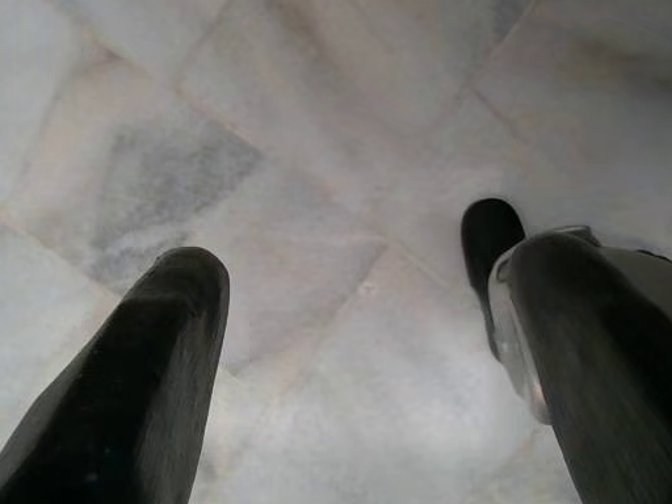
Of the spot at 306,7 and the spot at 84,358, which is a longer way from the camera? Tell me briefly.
That's the spot at 306,7.

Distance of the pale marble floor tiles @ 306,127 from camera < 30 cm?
no

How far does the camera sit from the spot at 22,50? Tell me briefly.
Depth: 65.1 cm.

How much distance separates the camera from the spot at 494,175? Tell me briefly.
Somewhere near 60.5 cm.

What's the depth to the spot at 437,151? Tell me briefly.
That's 60.8 cm.

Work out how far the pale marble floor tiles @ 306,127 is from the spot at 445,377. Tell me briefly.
Around 33.5 cm.

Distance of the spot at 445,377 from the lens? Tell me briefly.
Around 63.1 cm.

